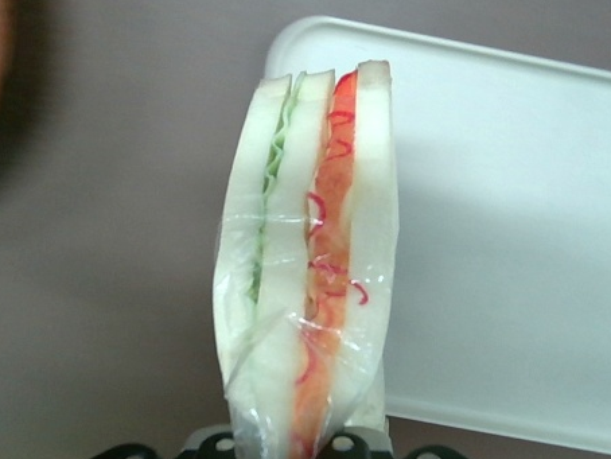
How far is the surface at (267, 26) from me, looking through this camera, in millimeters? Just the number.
323
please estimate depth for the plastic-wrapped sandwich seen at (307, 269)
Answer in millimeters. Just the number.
135
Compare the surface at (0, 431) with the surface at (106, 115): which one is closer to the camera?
surface at (106, 115)
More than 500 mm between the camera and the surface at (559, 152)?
No
